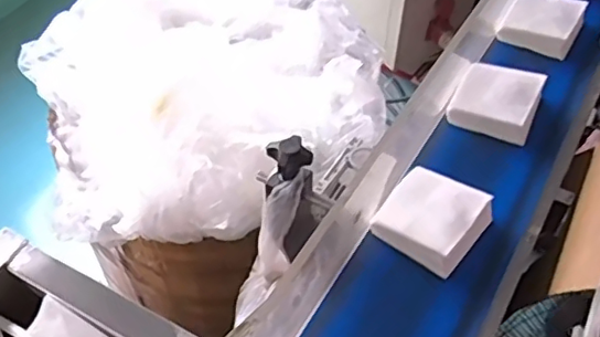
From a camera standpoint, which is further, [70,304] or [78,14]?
[78,14]

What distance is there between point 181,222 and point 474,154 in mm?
410

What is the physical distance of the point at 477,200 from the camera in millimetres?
681

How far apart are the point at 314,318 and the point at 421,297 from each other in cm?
11.3

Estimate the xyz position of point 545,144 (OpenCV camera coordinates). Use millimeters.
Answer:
(300, -29, 798)

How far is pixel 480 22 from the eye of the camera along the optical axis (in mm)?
913

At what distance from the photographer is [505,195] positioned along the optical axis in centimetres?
73.3

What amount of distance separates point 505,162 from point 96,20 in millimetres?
791

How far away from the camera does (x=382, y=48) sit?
2.128m

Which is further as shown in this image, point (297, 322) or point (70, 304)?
point (297, 322)

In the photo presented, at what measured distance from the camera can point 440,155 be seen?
77.5 centimetres

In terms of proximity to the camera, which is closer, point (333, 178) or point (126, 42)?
point (333, 178)

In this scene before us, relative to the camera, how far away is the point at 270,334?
53.7 centimetres

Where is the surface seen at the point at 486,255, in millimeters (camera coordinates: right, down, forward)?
(197, 92, 679)

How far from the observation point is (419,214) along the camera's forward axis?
66.3 cm

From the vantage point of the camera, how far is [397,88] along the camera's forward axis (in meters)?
2.208

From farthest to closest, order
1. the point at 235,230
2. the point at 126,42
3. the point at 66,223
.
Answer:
1. the point at 126,42
2. the point at 66,223
3. the point at 235,230

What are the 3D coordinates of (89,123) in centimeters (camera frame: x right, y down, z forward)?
(-37.4, -8.1, 110.0)

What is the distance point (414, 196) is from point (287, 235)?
146 mm

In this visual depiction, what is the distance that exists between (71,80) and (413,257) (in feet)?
2.509

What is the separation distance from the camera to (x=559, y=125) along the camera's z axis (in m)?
0.829

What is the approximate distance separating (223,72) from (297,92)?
6.91 inches

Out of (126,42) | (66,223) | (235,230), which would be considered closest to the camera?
(235,230)
